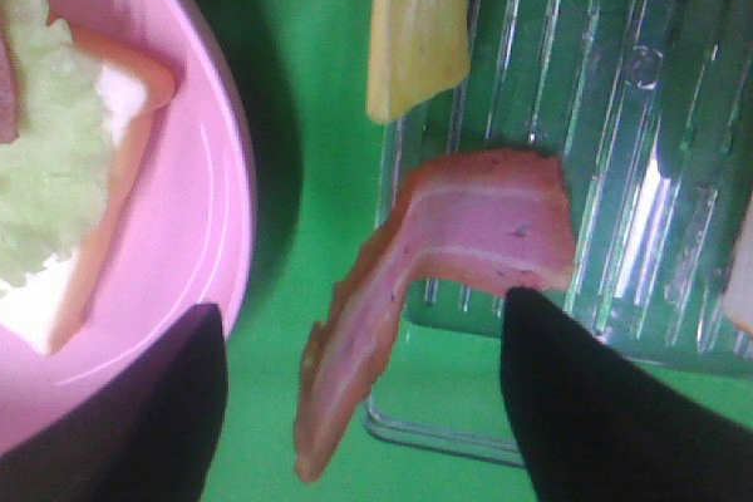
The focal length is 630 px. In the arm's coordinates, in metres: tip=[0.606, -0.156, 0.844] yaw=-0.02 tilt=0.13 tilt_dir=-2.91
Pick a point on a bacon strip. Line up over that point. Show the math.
Bacon strip: at (481, 220)
Spot straight below the gripper: (385, 305)
Offset right in the image ≈ 0.025 m
Offset up in the image ≈ -0.001 m
Image right, in the arm's axes = (cos(yaw), sin(yaw)) = (cos(-0.02), sin(-0.02)) = (1.000, -0.020)
Image up, in the arm's axes = (-sin(yaw), cos(yaw)) = (0.020, 1.000)
Move = offset right × image right + offset up × image up = 0.025 × (1.000, -0.020) + (-0.001) × (0.020, 1.000) = (0.025, -0.002) m
Target = tip + move = (0.606, -0.156) + (0.025, -0.002) = (0.631, -0.158) m
Length of the move = √(0.025² + (-0.002)²) = 0.025 m
Lined up before moving (within 0.02 m)? 0.025 ≥ 0.02, so no
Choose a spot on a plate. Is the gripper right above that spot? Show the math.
Plate: at (182, 245)
Spot straight below the gripper: (385, 305)
Offset right in the image ≈ -0.072 m
Offset up in the image ≈ -0.023 m (measured in the arm's xy plane; from this camera angle, the point appears above the landing spot)
Image right, in the arm's axes = (cos(yaw), sin(yaw)) = (cos(-0.02), sin(-0.02)) = (1.000, -0.020)
Image up, in the arm's axes = (-sin(yaw), cos(yaw)) = (0.020, 1.000)
Move = offset right × image right + offset up × image up = -0.072 × (1.000, -0.020) + (-0.023) × (0.020, 1.000) = (-0.072, -0.022) m
Target = tip + move = (0.606, -0.156) + (-0.072, -0.022) = (0.534, -0.178) m
Length of the move = √((-0.072)² + (-0.022)²) = 0.075 m
Lined up (within 0.02 m)? 0.075 ≥ 0.02, so no
